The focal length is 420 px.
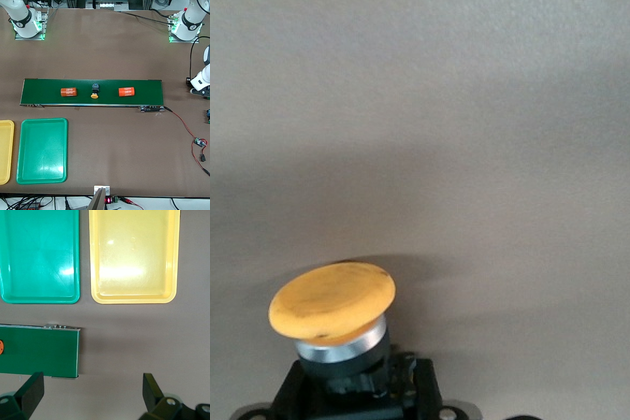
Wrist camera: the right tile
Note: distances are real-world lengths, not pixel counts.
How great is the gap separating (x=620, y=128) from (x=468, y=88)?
5.1cm

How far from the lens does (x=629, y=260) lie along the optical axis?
5.94 inches

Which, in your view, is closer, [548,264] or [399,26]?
[399,26]

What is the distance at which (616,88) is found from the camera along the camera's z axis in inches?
5.26

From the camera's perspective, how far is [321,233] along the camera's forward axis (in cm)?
14.1

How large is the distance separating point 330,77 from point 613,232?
0.352 ft

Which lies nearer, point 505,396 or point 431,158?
point 431,158

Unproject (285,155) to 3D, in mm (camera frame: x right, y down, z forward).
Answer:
(-43, -18, 132)

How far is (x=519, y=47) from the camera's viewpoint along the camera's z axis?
12.8cm

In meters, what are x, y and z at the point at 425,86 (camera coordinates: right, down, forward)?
(0.001, -0.038, 0.129)

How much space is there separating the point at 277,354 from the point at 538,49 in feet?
0.45

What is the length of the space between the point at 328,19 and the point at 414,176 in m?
0.05

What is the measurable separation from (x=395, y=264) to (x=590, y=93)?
0.273 feet

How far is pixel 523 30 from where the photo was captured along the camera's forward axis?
127 mm

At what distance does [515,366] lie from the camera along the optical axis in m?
0.16

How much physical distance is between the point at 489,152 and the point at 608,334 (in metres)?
0.09

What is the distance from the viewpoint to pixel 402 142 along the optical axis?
0.13 m

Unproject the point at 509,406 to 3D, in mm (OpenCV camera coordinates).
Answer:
(36, 79, 167)

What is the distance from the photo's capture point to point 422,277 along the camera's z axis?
0.15 meters

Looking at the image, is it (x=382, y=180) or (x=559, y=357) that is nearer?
(x=382, y=180)

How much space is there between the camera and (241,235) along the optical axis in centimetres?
13.9
